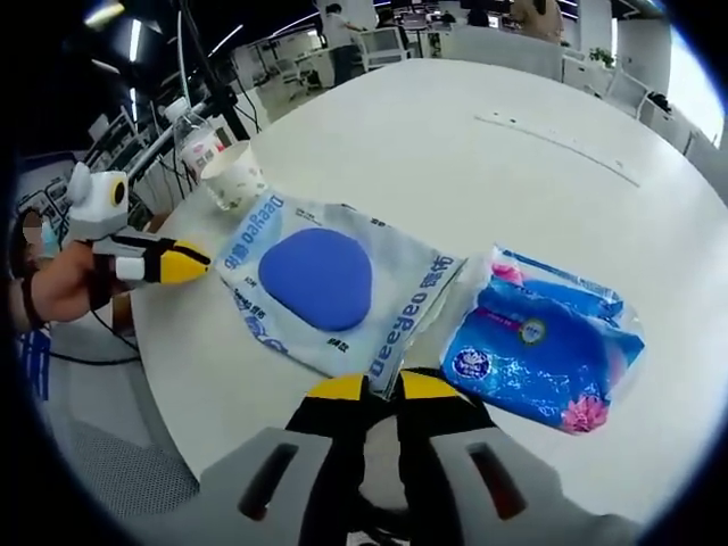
Please tell me whether the blue tissue pack seen at <540, 341> or the point at <201, 131> is farther from the camera.
the point at <201, 131>
Tell me the distance from the camera to the paper cup seen at <234, 176>.
20.3 centimeters
I want to know how far the point at <516, 142> is from the camera.
25.3 centimeters
Calculate the distance from the wipes pack seen at <324, 284> to the paper cup seen at <234, 176>.
15.0 centimeters
how far is the point at <462, 82> from the point at <536, 138> in real life
31.8 centimeters
Which has the larger distance to the camera, the wipes pack seen at <324, 284> or the point at <309, 381>?
the wipes pack seen at <324, 284>
How far would I have to move to get from the blue tissue pack seen at <540, 341> to the point at <516, 142> in a straight line?
26.8 centimeters
